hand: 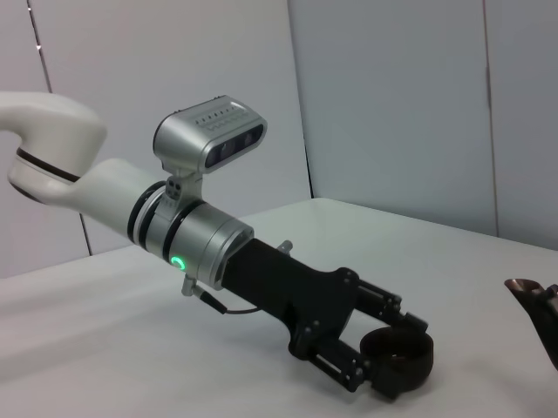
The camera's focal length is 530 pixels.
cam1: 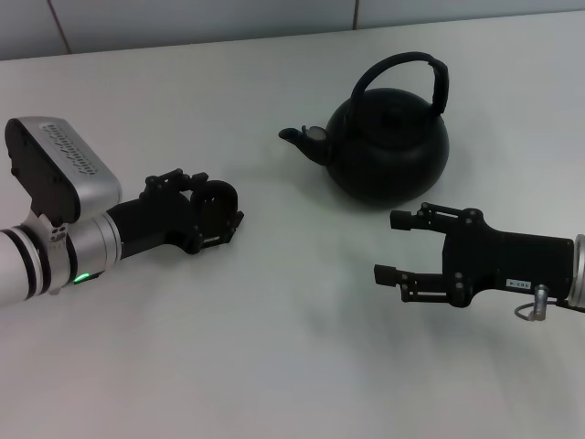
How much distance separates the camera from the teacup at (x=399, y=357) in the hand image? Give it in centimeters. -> 39.2 cm
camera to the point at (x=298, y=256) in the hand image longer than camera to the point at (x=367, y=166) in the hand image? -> no
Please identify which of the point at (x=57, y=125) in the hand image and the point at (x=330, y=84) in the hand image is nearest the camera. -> the point at (x=57, y=125) in the hand image
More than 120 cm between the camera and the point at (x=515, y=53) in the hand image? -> no
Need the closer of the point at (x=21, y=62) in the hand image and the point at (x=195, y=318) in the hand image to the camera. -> the point at (x=195, y=318) in the hand image
